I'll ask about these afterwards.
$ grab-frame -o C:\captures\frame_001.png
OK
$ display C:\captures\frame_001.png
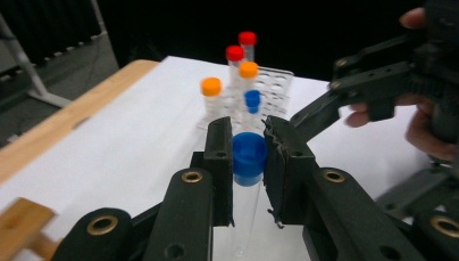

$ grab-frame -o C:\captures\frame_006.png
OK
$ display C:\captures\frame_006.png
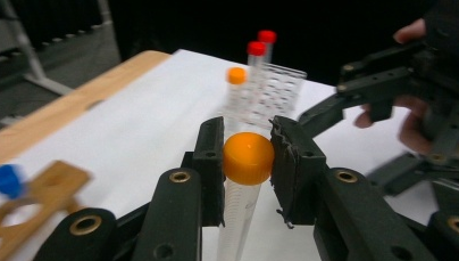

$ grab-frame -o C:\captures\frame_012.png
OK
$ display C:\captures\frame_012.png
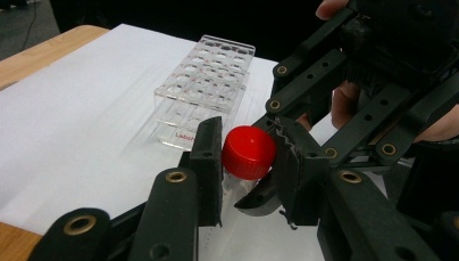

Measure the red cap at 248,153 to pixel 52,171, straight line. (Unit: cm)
23.7 cm
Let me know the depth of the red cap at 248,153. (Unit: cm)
10.1 cm
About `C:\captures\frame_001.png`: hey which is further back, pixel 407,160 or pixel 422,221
pixel 407,160
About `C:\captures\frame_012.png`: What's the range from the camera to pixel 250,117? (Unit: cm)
35.0 cm
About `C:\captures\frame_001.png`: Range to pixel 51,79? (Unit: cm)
177.4 cm
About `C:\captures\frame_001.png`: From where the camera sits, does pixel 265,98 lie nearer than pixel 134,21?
yes
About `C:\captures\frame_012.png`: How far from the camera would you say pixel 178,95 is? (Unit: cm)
24.9 cm
